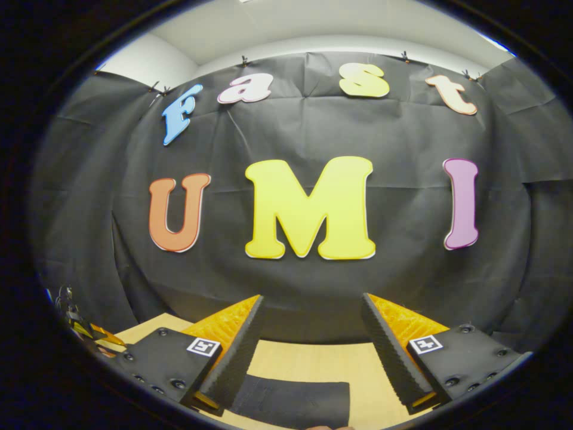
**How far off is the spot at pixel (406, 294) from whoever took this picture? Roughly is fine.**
0.43m.

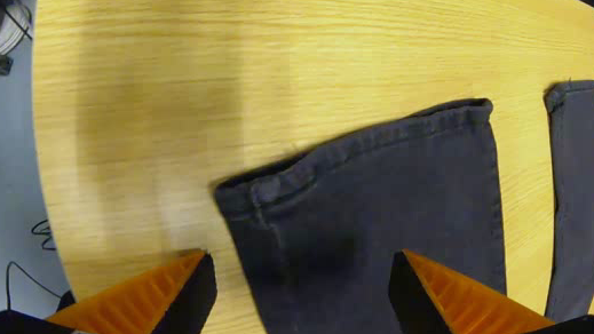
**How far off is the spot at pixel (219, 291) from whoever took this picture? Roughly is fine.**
0.16m.

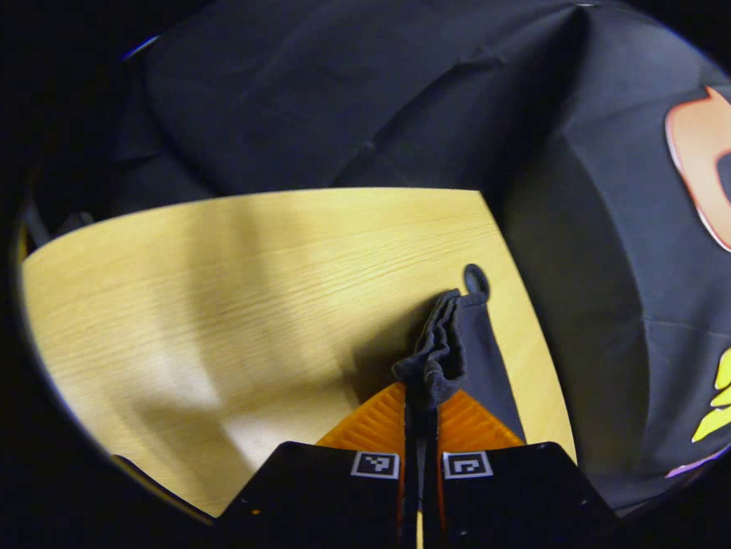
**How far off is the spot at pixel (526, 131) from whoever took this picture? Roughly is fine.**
0.30m.

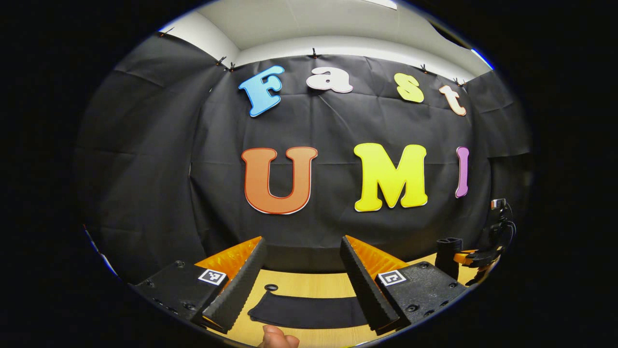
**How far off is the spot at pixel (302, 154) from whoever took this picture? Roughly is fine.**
0.60m.

